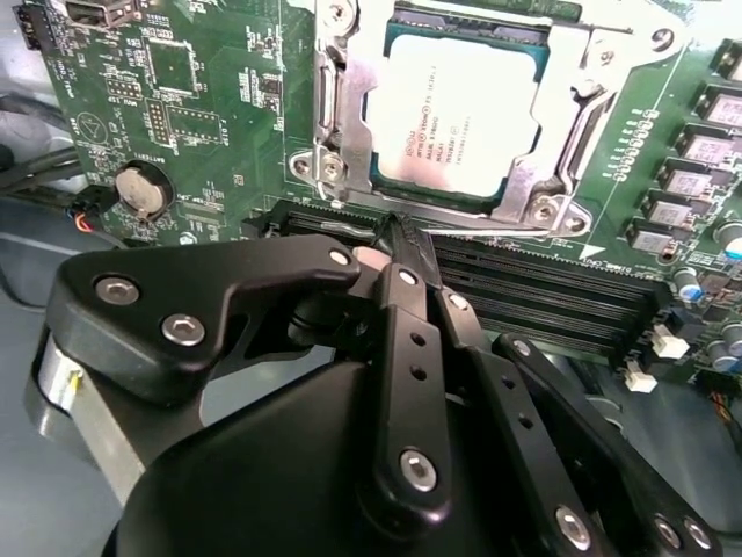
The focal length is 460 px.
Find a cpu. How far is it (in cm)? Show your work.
Location: (458, 116)
Edge pixels: (442, 189), (465, 42)
Size in pixels = √((465 - 442)² + (189 - 42)²) = 149 px
True size ≈ 4.3 cm
Distance = focal length · true size / size in pixels = 460 · 4.3 / 149 = 13.3 cm
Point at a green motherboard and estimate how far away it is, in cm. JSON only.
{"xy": [175, 94], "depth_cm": 15.7}
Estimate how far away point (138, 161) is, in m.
0.178
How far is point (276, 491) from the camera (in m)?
0.062
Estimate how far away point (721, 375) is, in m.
0.177
